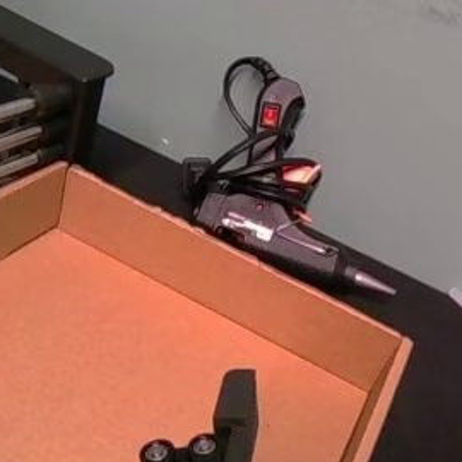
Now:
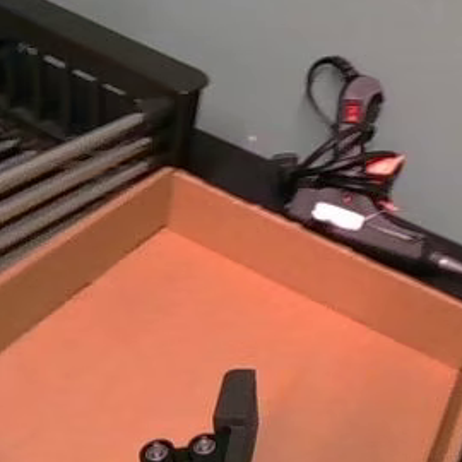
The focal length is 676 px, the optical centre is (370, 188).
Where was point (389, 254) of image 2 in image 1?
[300, 266]
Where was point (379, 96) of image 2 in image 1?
[299, 101]
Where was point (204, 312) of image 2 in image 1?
[92, 321]
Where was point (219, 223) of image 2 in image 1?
[117, 225]
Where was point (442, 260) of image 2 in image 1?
[356, 276]
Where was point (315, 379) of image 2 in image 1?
[211, 397]
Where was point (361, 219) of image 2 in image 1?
[274, 229]
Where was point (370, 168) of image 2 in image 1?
[286, 175]
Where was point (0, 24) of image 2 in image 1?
out of view
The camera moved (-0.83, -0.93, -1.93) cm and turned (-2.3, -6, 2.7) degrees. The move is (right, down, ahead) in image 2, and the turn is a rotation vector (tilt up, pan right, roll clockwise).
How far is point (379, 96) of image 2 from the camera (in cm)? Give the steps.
Match in image 1: (299, 101)
Lens distortion: small
Without the rotation = (299, 101) rotated by (2.3, 6, -2.7) degrees = (365, 76)
Disparity in y = 76 - 96 = -20 px
Pixels from centre = 76 - 188 = -112 px
Depth = (focal length × move down - pixels from centre × move ahead) / disparity = (676 × (-0.93) - (-112) × (-1.93)) / (-20) = (-628.68 - 216.16) / (-20) = -844.84 / (-20) = 42.2 cm
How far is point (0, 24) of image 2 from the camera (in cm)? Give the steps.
Match in image 1: out of view, so can't triangulate
Depth by eye ≈ 39.7 cm
